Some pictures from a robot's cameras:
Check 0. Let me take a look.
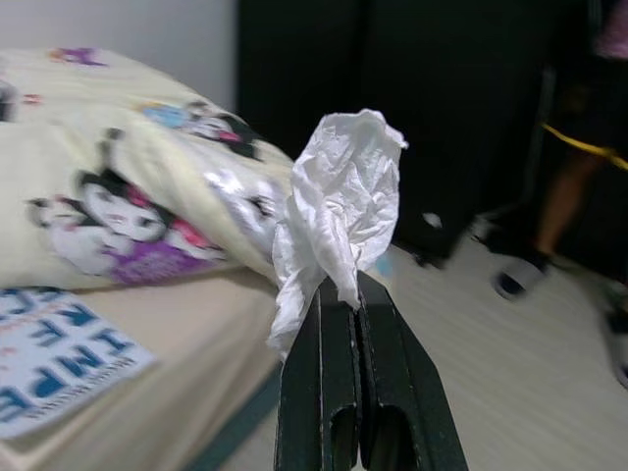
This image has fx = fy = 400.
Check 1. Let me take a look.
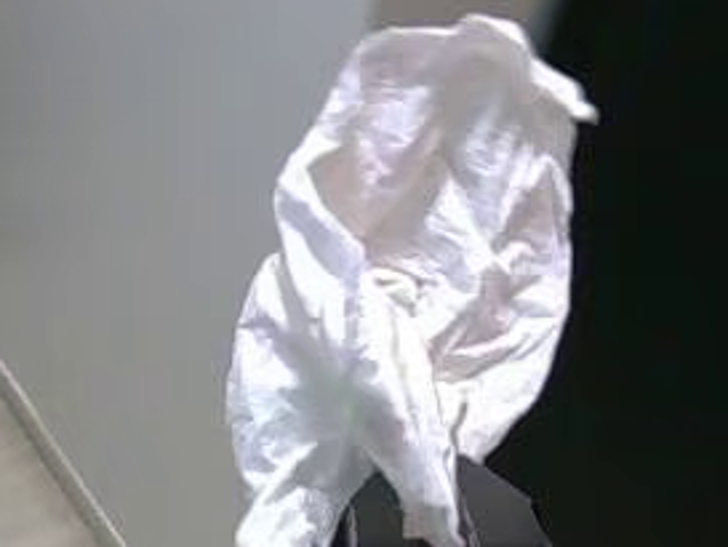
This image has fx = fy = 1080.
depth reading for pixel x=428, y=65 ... 0.11 meters.
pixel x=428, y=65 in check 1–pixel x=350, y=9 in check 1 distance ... 0.48 meters.
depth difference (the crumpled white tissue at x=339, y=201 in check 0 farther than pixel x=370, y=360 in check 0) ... 0.05 meters.
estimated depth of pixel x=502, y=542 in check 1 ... 0.08 meters.
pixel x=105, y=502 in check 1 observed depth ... 1.05 meters.
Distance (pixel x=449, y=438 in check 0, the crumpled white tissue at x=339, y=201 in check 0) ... 0.07 meters.
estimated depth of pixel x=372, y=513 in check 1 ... 0.09 meters.
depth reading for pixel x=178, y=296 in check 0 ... 0.55 meters.
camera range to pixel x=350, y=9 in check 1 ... 0.58 meters.
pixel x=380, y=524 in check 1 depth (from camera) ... 0.09 meters.
